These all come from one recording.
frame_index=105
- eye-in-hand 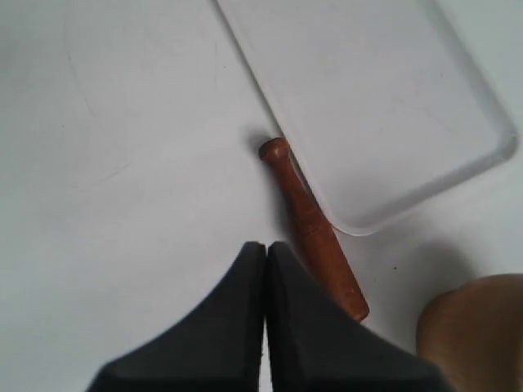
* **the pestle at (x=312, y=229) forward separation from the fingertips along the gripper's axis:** 0.16 m
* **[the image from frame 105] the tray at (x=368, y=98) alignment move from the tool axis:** 0.10 m to the right and 0.01 m up
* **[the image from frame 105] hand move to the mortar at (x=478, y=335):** 0.13 m to the right, 0.09 m down and 0.09 m forward
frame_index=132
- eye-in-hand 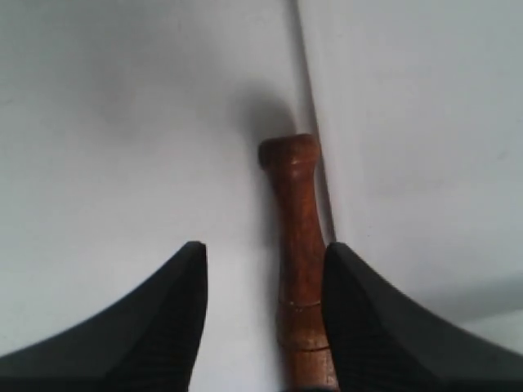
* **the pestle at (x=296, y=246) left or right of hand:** Right
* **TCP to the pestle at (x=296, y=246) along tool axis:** 0.04 m
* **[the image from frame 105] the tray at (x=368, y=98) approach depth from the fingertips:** 0.26 m
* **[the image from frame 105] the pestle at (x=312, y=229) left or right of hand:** Right
